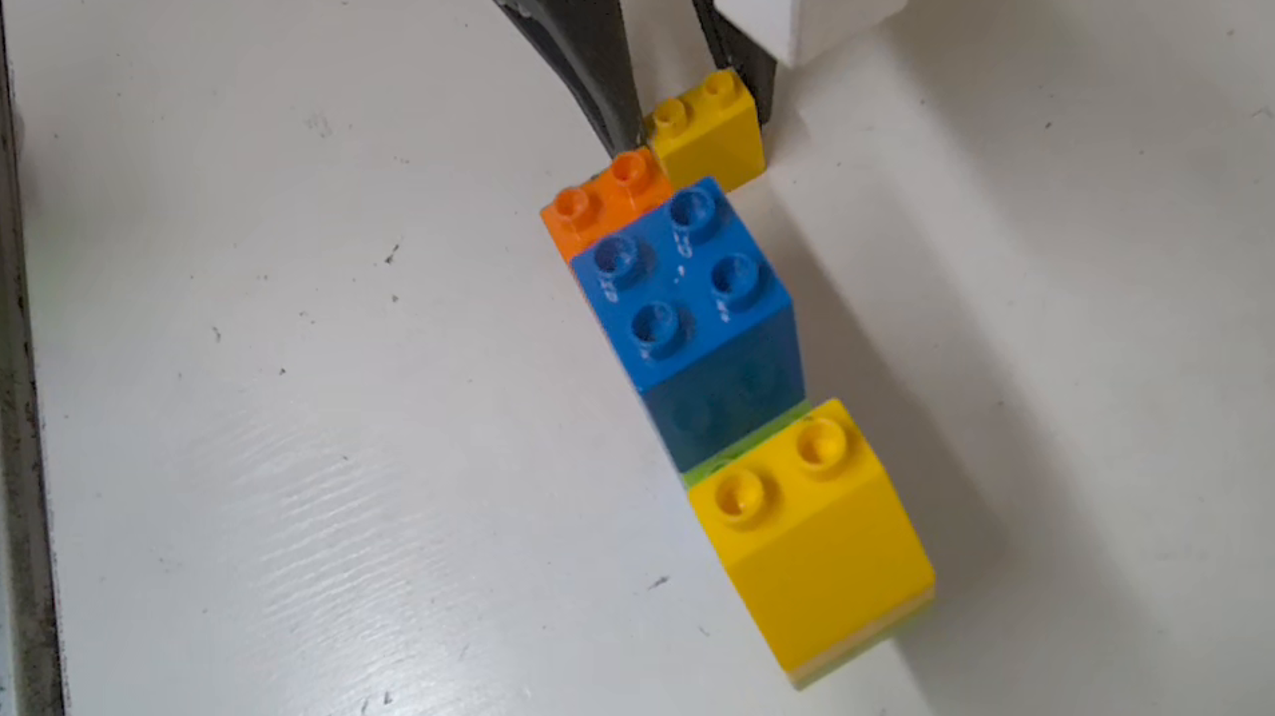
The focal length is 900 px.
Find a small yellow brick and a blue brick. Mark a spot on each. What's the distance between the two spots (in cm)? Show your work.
Small yellow brick: pixel (702, 143), depth ≈ 26.8 cm
Blue brick: pixel (683, 287), depth ≈ 16.9 cm
Offset across the image ≈ 6.2 cm
Depth offset = 26.8 − 16.9 = 9.9 cm
Straight-line distance = √(offset across the image² + depth offset²) = √(6.2² + 9.9²) = 11.7 cm
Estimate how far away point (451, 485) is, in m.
0.27
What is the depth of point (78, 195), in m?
0.35
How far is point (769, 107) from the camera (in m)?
0.28
